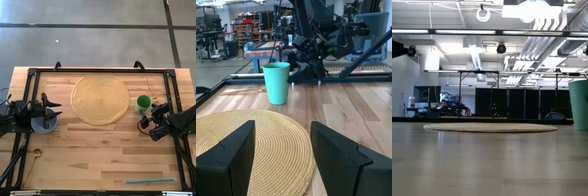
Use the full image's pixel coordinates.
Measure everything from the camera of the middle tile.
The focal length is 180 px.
The gripper tips — how far from the woven placemat at <275, 144>? -> 28.1 cm
